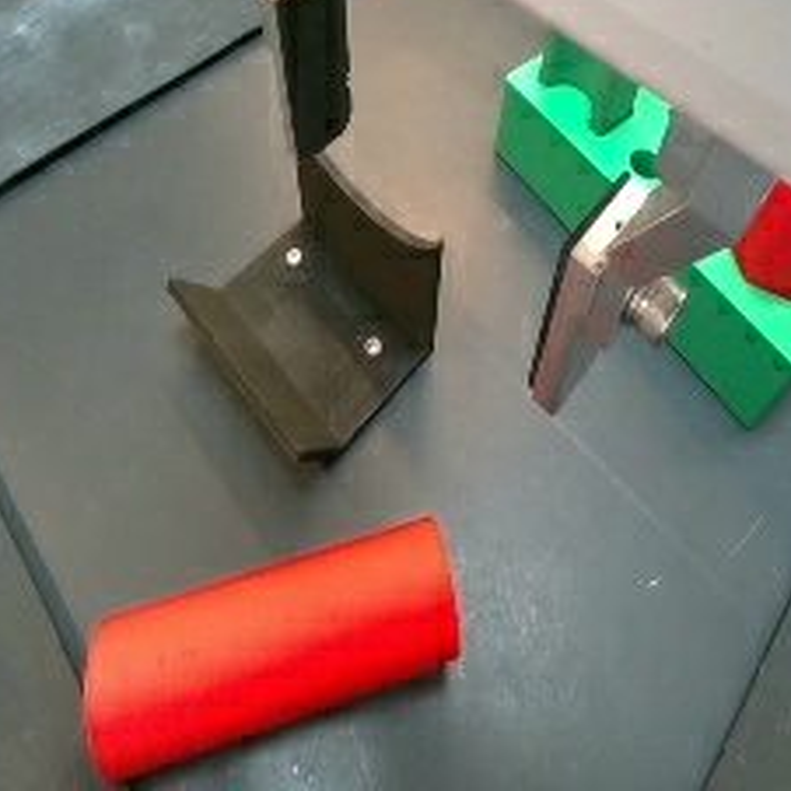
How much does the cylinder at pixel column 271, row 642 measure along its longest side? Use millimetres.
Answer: About 152 mm.
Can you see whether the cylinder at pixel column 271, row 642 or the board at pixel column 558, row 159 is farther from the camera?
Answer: The board.
